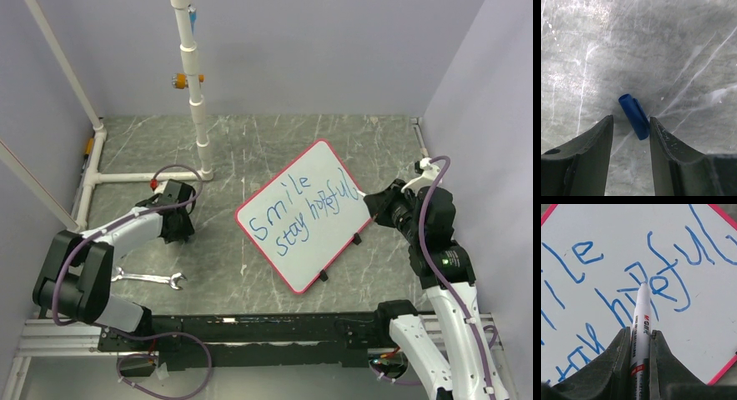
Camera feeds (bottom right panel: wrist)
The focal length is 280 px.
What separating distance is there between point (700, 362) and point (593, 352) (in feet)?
0.42

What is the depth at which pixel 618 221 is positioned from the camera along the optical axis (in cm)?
31.2

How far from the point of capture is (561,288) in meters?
0.33

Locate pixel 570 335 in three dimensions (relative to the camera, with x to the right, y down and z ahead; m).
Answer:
(-0.081, 0.040, 0.337)

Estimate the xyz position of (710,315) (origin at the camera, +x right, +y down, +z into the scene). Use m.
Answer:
(0.083, 0.016, 0.320)

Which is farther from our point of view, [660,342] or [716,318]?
[716,318]

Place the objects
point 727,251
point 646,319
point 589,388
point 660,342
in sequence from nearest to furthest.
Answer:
point 589,388, point 660,342, point 646,319, point 727,251

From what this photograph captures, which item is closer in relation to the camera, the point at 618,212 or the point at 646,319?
the point at 646,319

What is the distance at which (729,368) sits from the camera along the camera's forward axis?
32.9 centimetres

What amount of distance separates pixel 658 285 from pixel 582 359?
5.08 inches

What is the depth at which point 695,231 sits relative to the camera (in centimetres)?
30.7

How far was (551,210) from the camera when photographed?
316 millimetres

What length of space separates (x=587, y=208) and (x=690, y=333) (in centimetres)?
18.5

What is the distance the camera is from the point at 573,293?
0.33 metres

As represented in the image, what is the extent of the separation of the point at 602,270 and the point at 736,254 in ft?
0.51

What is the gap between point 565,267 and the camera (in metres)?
0.33

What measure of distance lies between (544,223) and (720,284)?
0.21 m

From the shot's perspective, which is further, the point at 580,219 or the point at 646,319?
the point at 580,219

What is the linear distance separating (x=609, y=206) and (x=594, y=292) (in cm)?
9.9

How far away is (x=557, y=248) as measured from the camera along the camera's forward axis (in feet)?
1.06

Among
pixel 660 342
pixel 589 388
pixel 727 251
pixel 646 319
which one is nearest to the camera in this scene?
pixel 589 388

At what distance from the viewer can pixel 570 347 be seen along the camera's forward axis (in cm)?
34.0

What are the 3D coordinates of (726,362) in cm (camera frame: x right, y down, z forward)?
(10.5, 7.2, 32.7)
